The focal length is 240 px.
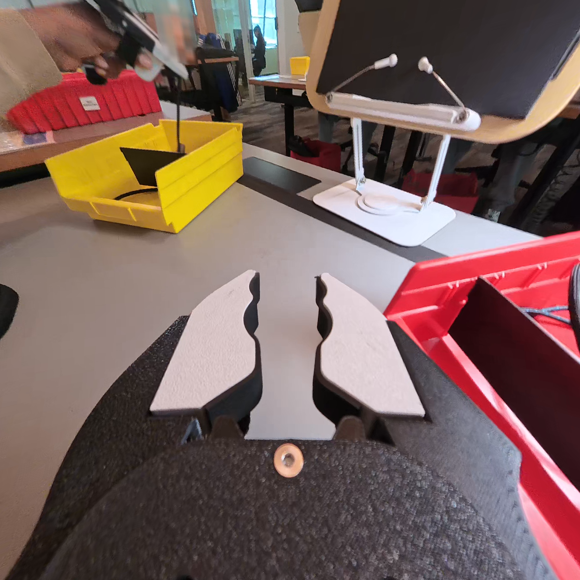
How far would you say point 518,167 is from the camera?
146.4cm

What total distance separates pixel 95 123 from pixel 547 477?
1.16 meters

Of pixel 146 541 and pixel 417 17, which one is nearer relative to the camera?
pixel 146 541

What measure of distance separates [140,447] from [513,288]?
0.31 m

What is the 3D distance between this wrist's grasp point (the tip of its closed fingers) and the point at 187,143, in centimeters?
59.7

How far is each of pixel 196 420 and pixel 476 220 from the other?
0.53 m

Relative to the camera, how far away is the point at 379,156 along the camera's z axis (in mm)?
1824

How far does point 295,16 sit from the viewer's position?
3.94 m

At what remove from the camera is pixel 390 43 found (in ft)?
1.02

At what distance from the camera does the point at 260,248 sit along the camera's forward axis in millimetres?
381

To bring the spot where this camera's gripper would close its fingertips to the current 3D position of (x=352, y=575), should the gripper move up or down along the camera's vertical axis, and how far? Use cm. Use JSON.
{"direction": "down", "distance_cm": 5.1}

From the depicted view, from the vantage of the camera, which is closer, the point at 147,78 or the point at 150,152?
the point at 147,78

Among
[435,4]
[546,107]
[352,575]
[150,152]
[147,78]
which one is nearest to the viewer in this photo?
[352,575]

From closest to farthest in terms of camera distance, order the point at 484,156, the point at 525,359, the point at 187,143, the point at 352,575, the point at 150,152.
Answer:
the point at 352,575 → the point at 525,359 → the point at 150,152 → the point at 187,143 → the point at 484,156

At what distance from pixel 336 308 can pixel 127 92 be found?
41.16 inches

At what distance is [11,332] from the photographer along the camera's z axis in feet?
0.91

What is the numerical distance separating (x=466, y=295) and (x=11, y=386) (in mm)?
436

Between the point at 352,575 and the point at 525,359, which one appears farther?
the point at 525,359

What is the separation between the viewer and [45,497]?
175 millimetres

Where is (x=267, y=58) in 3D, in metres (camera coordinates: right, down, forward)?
(-0.448, -4.599, 4.839)

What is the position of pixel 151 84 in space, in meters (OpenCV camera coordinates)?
(-0.451, -0.669, 0.793)

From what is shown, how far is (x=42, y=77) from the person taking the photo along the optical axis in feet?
1.04

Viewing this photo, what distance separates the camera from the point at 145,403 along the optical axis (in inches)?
2.48

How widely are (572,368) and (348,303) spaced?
16.9 centimetres

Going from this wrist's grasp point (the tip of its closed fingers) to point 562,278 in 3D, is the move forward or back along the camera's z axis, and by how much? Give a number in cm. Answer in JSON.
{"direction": "forward", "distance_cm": 9.7}

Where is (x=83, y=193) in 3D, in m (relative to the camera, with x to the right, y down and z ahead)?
(-0.367, -0.171, 0.433)

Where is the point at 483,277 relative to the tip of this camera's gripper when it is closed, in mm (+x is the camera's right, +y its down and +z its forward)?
(163, -2, 60)
